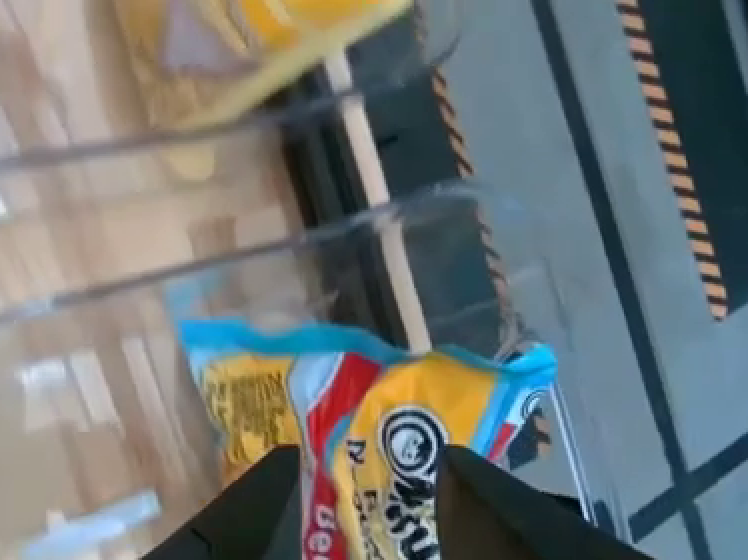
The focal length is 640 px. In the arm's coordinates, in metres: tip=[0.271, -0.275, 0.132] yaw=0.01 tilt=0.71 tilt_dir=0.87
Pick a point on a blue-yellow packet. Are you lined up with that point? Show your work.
Blue-yellow packet: pixel (253, 401)
Going straight down, the gripper lands at: (149, 467)
Offset right in the picture ≈ 0.020 m
Offset up in the picture ≈ 0.021 m
Picture right, in the arm's axes = (cos(yaw), sin(yaw)) = (cos(0.01), sin(0.01)) = (1.000, 0.010)
Picture up, in the arm's axes = (-sin(yaw), cos(yaw)) = (-0.010, 1.000)
Move = offset right · picture right + offset up · picture up = 0.020 · (1.000, 0.010) + 0.021 · (-0.010, 1.000) = (0.020, 0.021) m
Goal = tip + move = (0.271, -0.275) + (0.020, 0.021) = (0.291, -0.254) m
Distance to move = √(0.020² + 0.021²) = 0.029 m
Lined up (within 0.02 m)? 0.029 ≥ 0.02, so no
